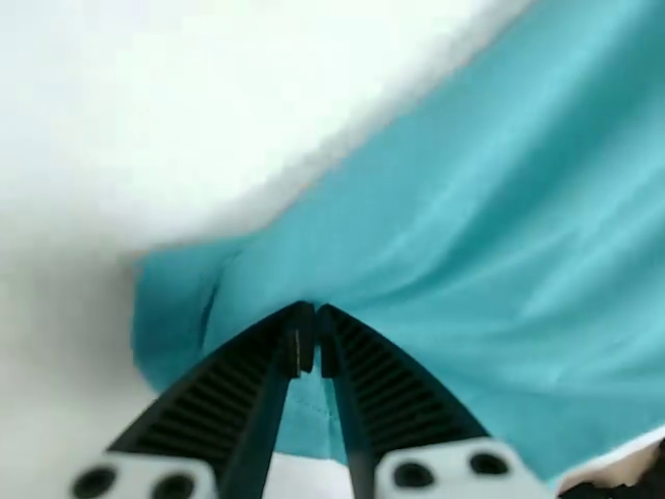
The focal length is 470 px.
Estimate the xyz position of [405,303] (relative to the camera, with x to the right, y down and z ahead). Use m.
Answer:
(0.024, 0.017, 0.136)

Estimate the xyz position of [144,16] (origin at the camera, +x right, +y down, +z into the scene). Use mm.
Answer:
(-33, -42, 88)

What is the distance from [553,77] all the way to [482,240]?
1.71 inches

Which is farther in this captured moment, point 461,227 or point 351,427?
point 461,227

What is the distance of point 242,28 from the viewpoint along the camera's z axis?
0.09 meters

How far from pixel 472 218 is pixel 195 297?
7.6 centimetres

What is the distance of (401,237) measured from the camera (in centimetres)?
12.3

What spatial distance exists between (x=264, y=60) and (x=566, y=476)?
213 mm

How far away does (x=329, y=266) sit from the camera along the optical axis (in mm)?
125

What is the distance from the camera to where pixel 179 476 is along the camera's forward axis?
0.07m

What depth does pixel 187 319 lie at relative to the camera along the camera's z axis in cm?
12.6

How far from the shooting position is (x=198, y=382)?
0.10 meters

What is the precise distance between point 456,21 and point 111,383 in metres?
0.13

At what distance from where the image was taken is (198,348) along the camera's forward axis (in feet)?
0.43

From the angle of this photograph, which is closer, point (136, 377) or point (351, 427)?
point (351, 427)

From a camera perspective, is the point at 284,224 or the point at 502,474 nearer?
the point at 502,474

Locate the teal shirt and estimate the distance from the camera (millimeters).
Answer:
(487, 240), 130 millimeters

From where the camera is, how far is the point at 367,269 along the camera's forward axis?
12.7cm
